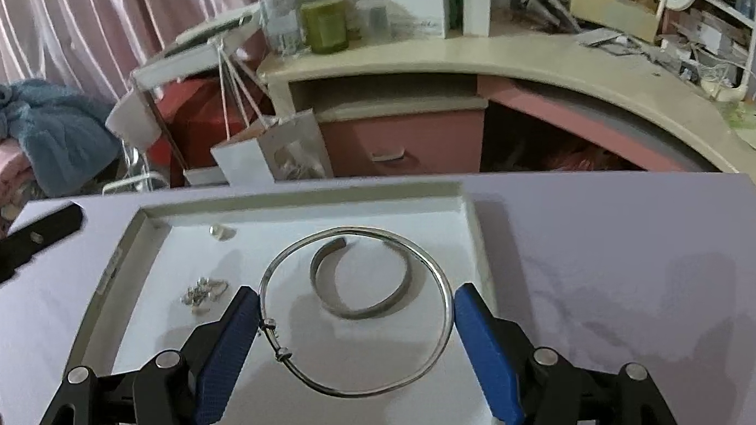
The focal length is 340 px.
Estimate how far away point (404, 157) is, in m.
0.666
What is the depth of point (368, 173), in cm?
69.5
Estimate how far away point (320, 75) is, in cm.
52.5
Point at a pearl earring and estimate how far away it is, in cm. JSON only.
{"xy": [219, 231], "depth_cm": 27.4}
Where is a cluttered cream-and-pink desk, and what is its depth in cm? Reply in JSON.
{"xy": [496, 51], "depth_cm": 49.7}
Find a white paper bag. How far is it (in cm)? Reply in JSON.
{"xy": [276, 147], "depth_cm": 56.0}
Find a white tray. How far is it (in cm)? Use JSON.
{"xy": [479, 242], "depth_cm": 20.1}
